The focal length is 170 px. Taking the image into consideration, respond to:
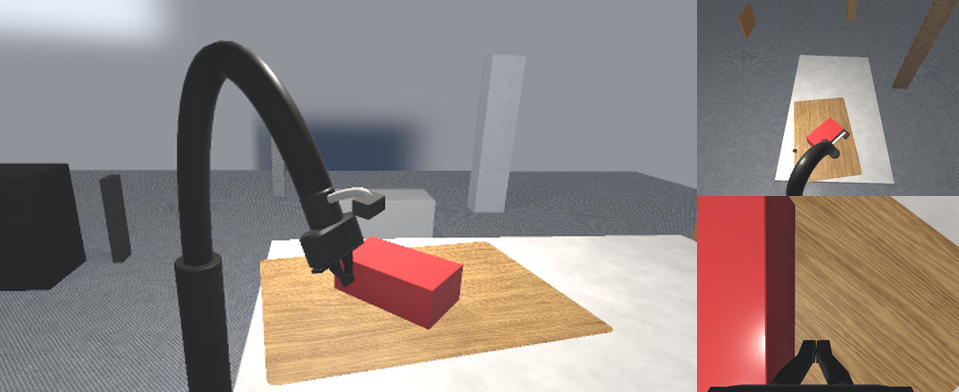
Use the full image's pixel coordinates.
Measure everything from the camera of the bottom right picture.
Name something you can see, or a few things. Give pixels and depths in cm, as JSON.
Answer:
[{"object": "box", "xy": [744, 289], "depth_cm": 12.6}]

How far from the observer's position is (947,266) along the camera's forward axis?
0.173 m

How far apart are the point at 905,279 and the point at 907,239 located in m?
0.040

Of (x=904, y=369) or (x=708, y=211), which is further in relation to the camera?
(x=904, y=369)

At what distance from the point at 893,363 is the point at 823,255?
13.7cm

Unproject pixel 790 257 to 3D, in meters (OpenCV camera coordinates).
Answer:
(-0.038, -0.037, 0.177)

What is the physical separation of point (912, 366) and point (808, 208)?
0.656 ft

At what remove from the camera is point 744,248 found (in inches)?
4.90

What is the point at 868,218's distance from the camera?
17.9 cm

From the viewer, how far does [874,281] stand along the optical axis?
0.599 ft

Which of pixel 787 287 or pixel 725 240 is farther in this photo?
pixel 787 287

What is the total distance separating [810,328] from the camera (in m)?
0.194

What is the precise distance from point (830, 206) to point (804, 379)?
0.192m

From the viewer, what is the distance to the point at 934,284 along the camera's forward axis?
176 mm

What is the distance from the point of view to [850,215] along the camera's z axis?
0.595 feet

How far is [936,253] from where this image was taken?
17.4 centimetres

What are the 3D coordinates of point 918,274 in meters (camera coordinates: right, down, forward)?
(0.092, -0.019, 0.177)

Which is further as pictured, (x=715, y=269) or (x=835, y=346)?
(x=835, y=346)
